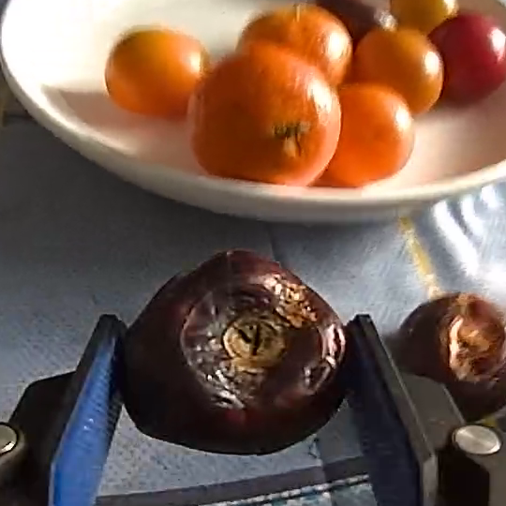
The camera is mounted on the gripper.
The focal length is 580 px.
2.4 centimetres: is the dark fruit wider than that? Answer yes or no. Yes.
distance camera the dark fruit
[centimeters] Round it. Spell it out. Eleven centimetres.
